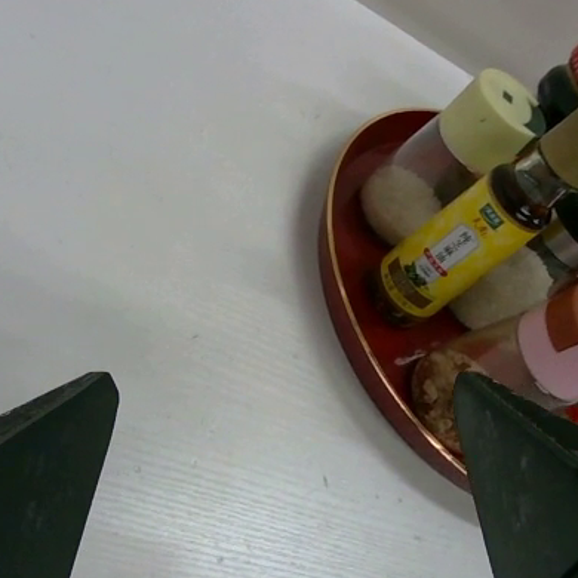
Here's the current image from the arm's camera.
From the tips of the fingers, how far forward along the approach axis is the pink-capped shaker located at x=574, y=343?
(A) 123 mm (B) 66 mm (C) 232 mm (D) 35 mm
B
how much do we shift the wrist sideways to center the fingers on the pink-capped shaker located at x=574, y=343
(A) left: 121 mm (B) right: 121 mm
B
